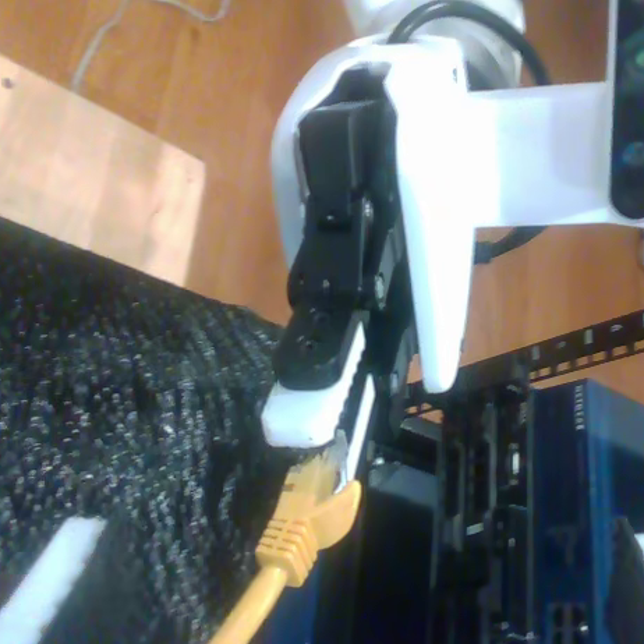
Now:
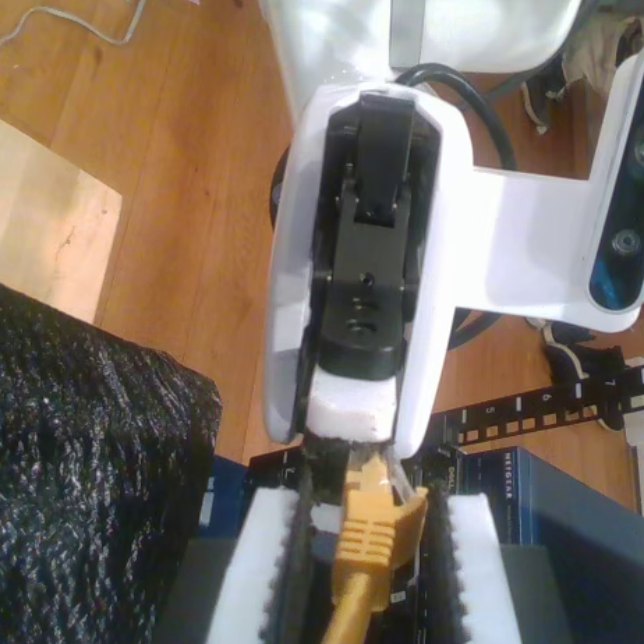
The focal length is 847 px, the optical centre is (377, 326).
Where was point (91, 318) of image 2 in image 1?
[181, 280]
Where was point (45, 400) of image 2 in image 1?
[137, 356]
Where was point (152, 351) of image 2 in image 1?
[234, 307]
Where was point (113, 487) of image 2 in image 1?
[204, 433]
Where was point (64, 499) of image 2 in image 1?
[159, 446]
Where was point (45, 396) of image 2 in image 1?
[136, 352]
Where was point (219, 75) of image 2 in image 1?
[312, 41]
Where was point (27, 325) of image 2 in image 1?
[116, 288]
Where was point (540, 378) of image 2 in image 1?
out of view
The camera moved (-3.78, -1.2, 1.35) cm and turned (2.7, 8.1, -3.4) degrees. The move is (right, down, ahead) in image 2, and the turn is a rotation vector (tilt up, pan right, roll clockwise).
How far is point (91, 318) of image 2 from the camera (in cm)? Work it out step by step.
Same point in image 1: (181, 280)
Lens distortion: small
With the camera's turn undone = (181, 280) rotated by (-2.7, -8.1, 3.4) degrees = (52, 303)
Disparity in x = 52 - 91 = -39 px
Pixels from centre = 52 - 377 = -325 px
Depth = (focal length * move right - pixels from centre * move ahead) / disparity = (847 * (-3.78) - (-325) * 1.35) / (-39) = (-3201.66 - (-438.75)) / (-39) = -2762.91 / (-39) = 70.8 cm
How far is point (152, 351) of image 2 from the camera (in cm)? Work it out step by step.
Same point in image 1: (234, 307)
Lens distortion: small
With the camera's turn undone = (234, 307) rotated by (-2.7, -8.1, 3.4) degrees = (107, 335)
Disparity in x = 107 - 152 = -45 px
Pixels from centre = 107 - 377 = -270 px
Depth = (focal length * move right - pixels from centre * move ahead) / disparity = (847 * (-3.78) - (-270) * 1.35) / (-45) = (-3201.66 - (-364.5)) / (-45) = -2837.16 / (-45) = 63.0 cm
